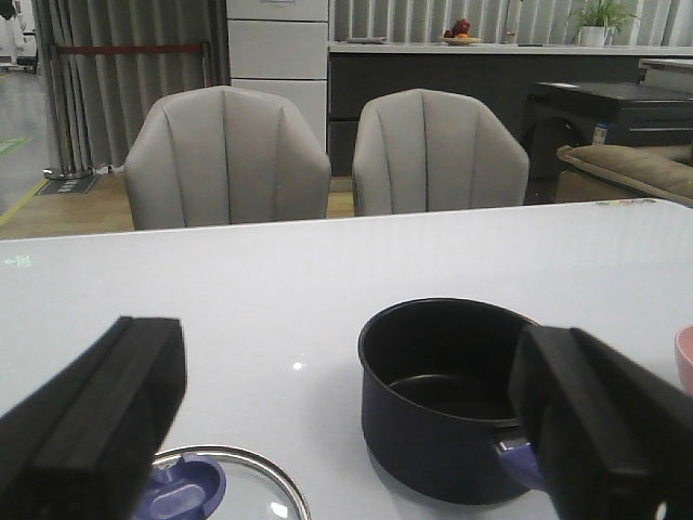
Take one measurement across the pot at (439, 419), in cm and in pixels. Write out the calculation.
True size ~ 17.2 cm
Edges: (440, 498), (446, 298)
Size in the image = sqrt((446 - 440)**2 + (498 - 298)**2) = 200 px
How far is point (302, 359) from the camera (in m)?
0.557
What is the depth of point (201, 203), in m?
1.341
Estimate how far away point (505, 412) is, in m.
0.479
